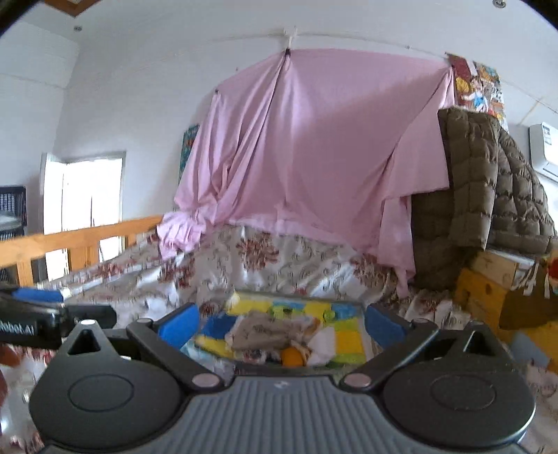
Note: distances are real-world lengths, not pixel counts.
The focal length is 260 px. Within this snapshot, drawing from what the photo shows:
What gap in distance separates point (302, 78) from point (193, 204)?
0.852m

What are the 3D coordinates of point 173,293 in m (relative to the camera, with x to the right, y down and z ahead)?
(-0.292, 0.133, 0.642)

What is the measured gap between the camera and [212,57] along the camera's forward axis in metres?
1.224

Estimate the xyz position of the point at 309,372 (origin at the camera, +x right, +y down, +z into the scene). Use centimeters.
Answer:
(4.9, 23.4, 43.0)

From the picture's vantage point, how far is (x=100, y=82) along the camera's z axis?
4.614 ft

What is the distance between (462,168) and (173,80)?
161.2 cm

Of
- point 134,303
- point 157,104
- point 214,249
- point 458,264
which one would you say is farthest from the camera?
point 157,104

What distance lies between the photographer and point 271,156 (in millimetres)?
1154

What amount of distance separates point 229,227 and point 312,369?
656 mm

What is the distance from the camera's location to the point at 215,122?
1.219 m

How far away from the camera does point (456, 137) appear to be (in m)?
0.658

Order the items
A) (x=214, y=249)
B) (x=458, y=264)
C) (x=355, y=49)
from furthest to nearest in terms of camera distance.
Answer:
(x=355, y=49) → (x=214, y=249) → (x=458, y=264)

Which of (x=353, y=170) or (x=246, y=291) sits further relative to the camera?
(x=353, y=170)

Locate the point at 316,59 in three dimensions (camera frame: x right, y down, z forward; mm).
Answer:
(178, -972, 1109)

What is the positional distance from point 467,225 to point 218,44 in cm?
160.2

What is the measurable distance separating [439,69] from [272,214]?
1212 millimetres

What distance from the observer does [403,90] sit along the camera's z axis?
1.021 meters

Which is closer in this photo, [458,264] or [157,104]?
[458,264]

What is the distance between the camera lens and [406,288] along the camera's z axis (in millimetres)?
734

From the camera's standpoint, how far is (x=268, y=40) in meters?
1.150

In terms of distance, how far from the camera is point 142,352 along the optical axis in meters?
0.069

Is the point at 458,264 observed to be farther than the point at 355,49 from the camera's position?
No

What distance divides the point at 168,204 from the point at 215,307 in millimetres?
968
